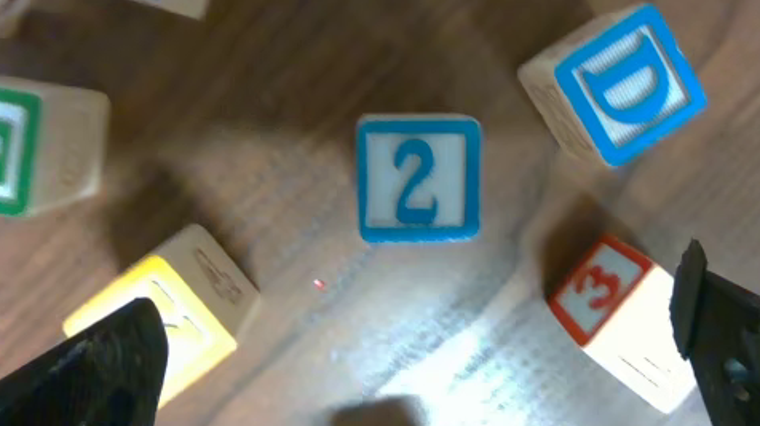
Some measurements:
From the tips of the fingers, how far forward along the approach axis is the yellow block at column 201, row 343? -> Around 2.3 centimetres to go.
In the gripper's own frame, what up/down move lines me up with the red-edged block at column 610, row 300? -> It's 2.5 centimetres down.
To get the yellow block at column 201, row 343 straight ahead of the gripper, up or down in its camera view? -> The answer is down.
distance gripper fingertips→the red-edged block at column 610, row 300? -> Distance is 7.0 centimetres.
